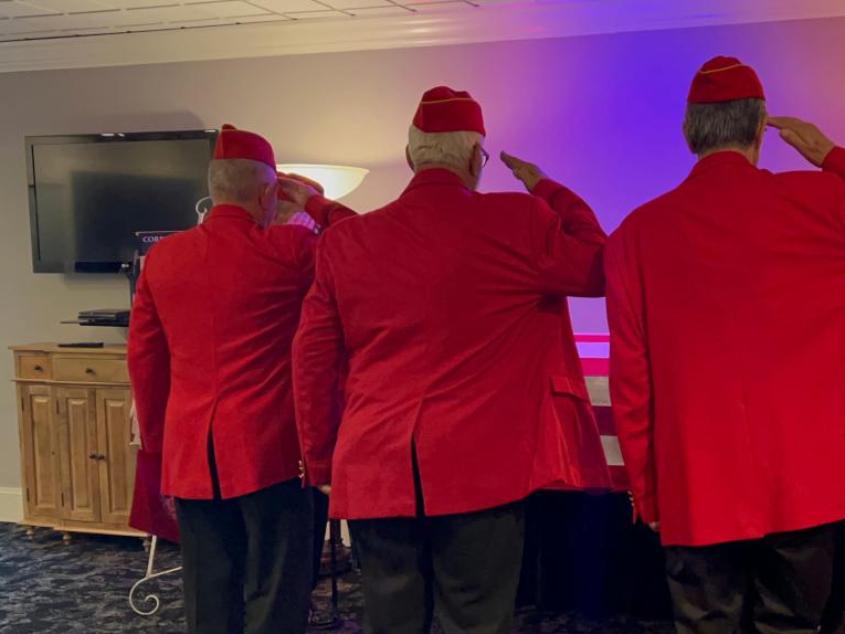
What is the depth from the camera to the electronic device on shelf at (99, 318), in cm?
484.8
